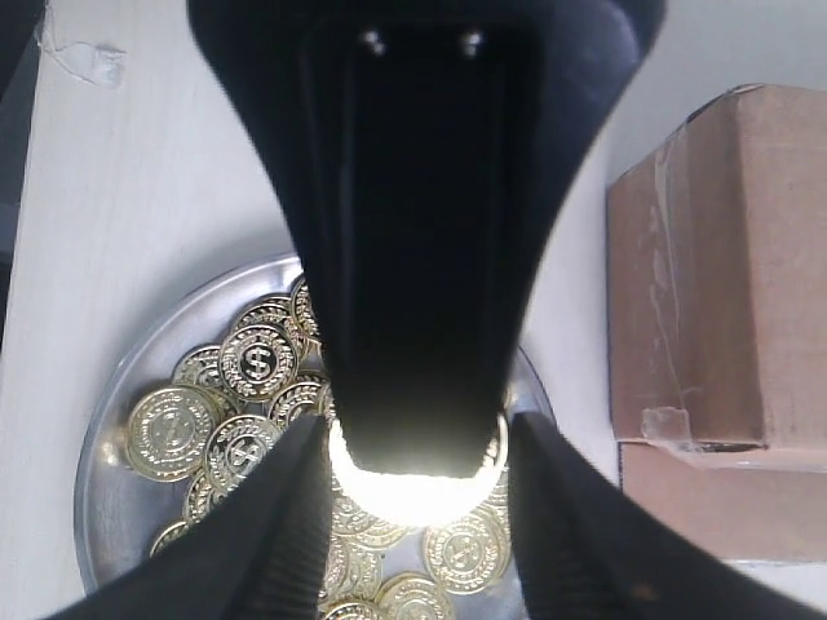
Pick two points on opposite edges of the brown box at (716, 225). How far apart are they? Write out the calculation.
Real size ≈ 13.7 cm
Edge pixels: (716, 98), (716, 452)
Size in the image = 452 - 98 = 354 px
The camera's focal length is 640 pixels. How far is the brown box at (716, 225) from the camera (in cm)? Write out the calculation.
Depth = focal length * real size / size in the image = 640 * 13.7 / 354 = 24.8 cm
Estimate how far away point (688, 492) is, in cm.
31.1
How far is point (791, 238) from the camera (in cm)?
23.4
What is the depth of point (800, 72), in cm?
37.2
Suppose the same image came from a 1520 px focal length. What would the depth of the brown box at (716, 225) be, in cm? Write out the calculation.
Depth = focal length * real size / size in the image = 1520 * 13.7 / 354 = 58.8 cm
